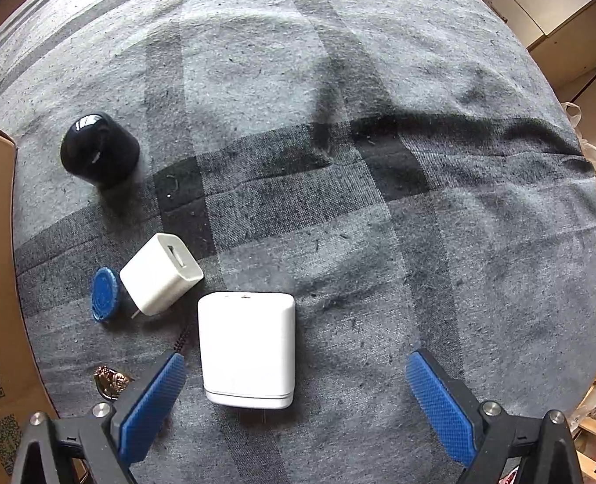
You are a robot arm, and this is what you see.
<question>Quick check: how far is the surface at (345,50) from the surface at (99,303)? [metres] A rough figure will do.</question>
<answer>0.21 metres</answer>
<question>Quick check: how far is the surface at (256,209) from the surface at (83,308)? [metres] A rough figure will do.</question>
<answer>0.12 metres</answer>
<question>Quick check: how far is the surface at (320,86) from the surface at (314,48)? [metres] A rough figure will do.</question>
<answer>0.04 metres</answer>
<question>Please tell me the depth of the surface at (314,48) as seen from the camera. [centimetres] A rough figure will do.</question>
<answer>14 centimetres</answer>
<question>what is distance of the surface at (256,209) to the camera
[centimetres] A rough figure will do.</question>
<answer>13 centimetres</answer>
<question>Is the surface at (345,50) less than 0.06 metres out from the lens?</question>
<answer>no</answer>
